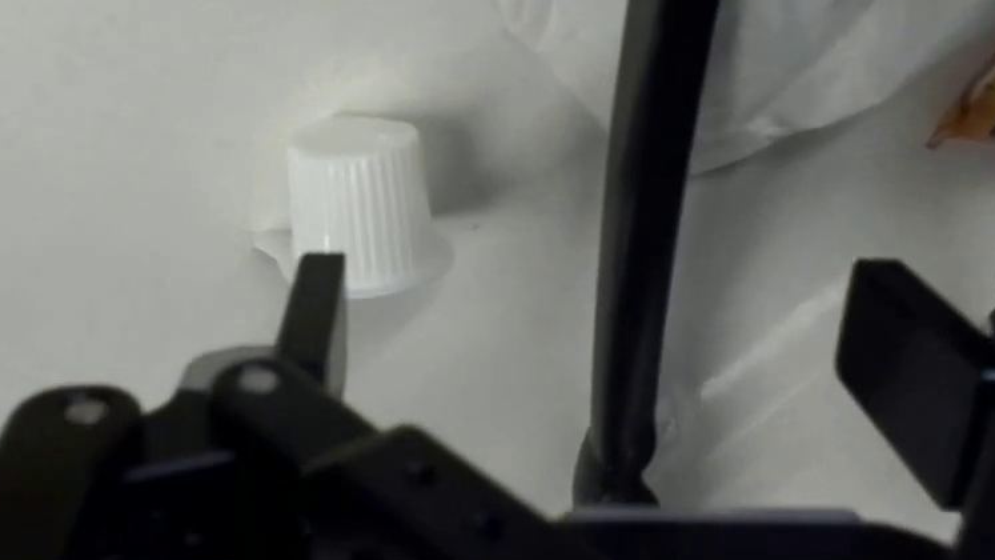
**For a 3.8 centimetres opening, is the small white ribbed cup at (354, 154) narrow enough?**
yes

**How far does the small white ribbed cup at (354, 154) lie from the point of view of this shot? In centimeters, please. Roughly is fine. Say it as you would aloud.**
nineteen centimetres

